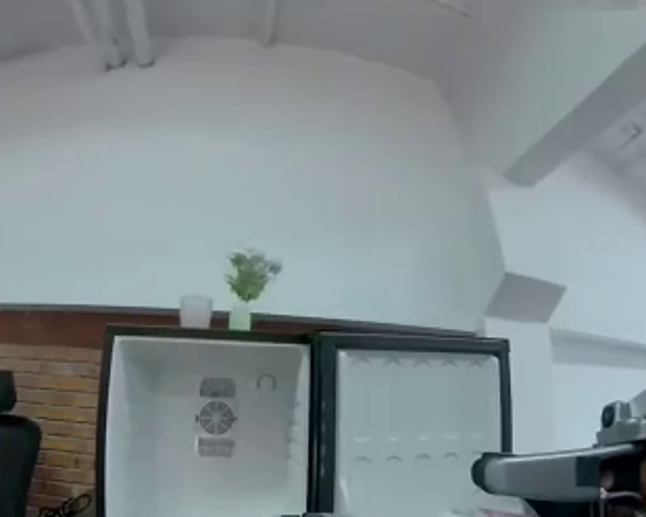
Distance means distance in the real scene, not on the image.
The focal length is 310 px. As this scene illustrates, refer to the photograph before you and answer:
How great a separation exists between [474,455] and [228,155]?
4.682 feet

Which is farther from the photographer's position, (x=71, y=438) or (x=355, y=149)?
(x=355, y=149)

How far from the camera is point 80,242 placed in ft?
3.576

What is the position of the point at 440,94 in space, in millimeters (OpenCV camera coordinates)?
(758, -1101, 2034)

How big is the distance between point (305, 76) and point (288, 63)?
0.472 feet

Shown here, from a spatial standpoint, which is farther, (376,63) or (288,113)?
(376,63)

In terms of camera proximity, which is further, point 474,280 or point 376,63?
point 376,63

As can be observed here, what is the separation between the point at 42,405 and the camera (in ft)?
2.900

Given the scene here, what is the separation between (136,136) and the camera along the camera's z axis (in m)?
1.365

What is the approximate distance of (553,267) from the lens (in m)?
1.317

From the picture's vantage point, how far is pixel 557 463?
13.9 cm

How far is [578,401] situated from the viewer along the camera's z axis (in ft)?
4.577

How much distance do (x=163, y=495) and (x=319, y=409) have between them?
1.607ft

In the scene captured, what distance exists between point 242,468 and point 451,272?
3.874 feet

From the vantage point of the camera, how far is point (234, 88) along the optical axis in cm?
162.2

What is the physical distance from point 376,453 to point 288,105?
1639 mm

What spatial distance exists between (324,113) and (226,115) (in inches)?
19.17

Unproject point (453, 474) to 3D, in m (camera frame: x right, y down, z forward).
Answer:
(0.262, 0.398, 0.485)

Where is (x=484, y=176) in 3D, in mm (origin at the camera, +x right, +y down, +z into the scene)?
(744, -411, 1442)

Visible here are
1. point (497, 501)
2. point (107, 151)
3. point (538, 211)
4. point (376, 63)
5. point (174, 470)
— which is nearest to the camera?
point (497, 501)

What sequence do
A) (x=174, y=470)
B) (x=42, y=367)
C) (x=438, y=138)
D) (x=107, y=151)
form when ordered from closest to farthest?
(x=174, y=470), (x=42, y=367), (x=107, y=151), (x=438, y=138)

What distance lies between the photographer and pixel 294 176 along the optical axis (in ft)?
4.673

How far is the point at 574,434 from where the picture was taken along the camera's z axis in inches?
51.18
